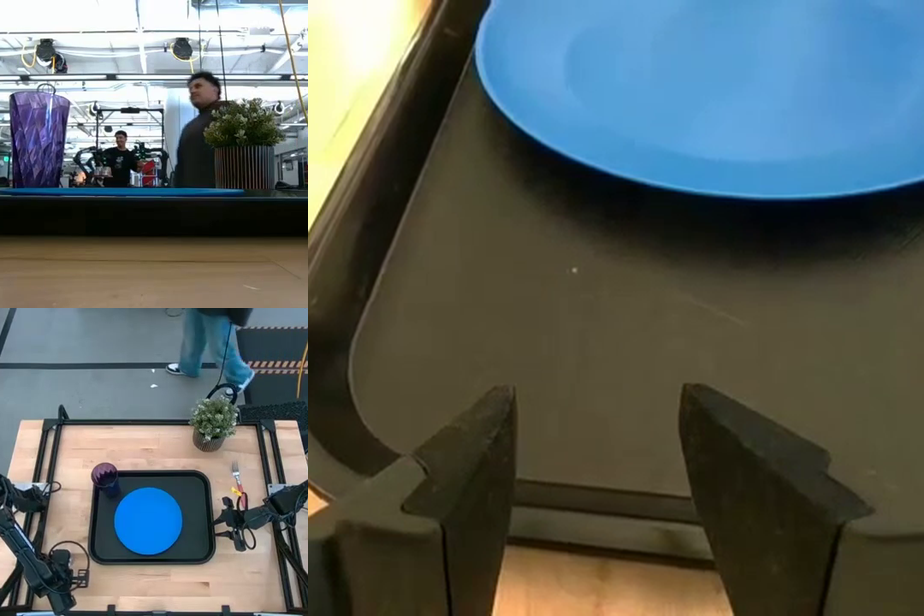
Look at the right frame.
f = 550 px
- Does the end effector have to travel left to line up with the plate at pixel (772, 86)?
- No
- depth from camera for the plate at pixel (772, 86)
Tell me briefly.
- 0.240m from the camera.
- To center the gripper's aim on the plate at pixel (772, 86), which vertical direction in the camera picture? Answer in a sentence.
- Head up to aim at the plate at pixel (772, 86).
